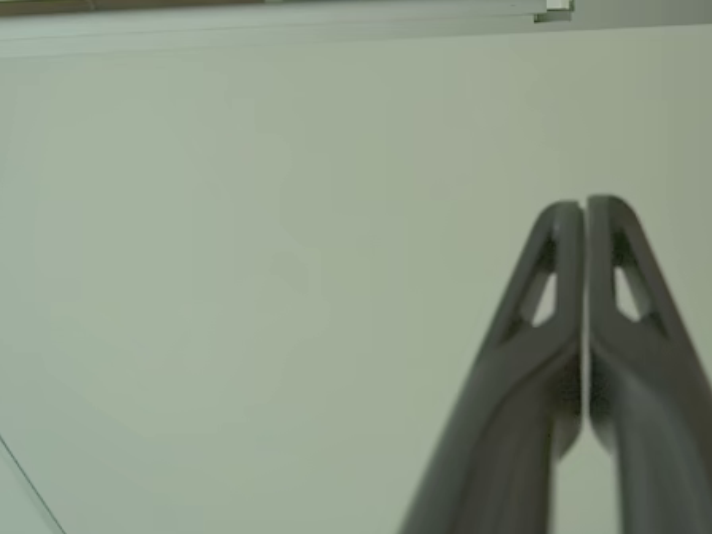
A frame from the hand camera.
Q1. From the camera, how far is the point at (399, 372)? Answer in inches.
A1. About 41.3 inches from the camera.

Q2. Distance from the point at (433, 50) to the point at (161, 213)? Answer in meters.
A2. Roughly 0.368 meters in a straight line.

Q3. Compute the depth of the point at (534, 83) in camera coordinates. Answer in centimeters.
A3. Looks like 75.0 centimeters.

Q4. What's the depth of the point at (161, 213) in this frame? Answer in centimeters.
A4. Roughly 94.0 centimeters from the viewpoint.

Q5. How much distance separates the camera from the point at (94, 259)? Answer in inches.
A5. The depth is 39.4 inches.

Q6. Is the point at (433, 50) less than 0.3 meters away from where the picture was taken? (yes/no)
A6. No

